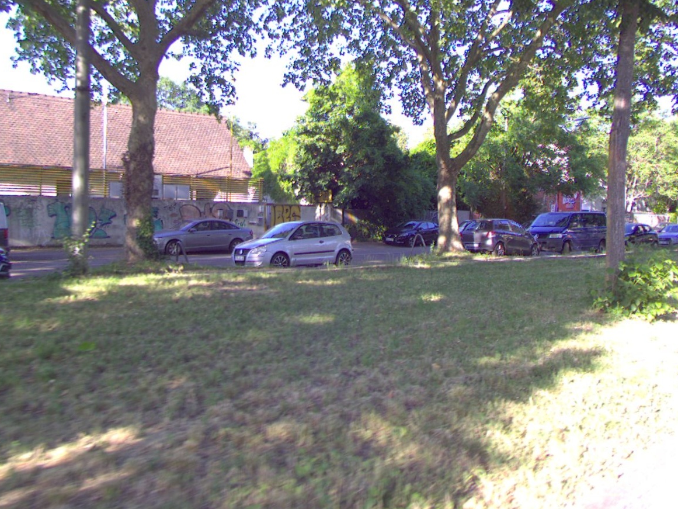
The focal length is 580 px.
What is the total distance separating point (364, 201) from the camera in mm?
36553

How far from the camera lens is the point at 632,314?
8.02m

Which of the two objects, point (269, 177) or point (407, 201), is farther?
point (269, 177)

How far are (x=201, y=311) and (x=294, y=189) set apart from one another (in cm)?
2828

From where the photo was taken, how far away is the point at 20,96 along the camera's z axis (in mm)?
26246

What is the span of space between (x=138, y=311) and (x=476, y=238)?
16.9 metres

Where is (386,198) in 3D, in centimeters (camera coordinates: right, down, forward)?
(268, -308, 3343)

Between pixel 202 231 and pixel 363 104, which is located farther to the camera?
pixel 363 104

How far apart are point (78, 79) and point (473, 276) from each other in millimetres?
8165

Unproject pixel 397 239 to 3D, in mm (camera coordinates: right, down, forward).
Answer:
(3129, -813, 31697)

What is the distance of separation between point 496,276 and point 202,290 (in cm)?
618

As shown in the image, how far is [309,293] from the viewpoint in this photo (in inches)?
352

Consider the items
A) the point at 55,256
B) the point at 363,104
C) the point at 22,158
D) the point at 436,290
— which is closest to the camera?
the point at 436,290

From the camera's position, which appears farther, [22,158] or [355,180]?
[355,180]

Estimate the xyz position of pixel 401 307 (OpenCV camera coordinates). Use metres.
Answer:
(0.85, 0.69, 8.15)

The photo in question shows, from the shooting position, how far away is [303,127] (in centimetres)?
3128

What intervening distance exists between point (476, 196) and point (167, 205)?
2167 cm

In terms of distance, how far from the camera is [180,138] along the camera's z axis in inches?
1175

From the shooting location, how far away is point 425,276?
1180cm

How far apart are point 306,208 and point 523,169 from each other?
16.4 m

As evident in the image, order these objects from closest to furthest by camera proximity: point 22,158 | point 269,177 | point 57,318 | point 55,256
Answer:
point 57,318 < point 55,256 < point 22,158 < point 269,177

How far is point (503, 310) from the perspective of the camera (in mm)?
8399

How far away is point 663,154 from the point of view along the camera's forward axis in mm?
56759
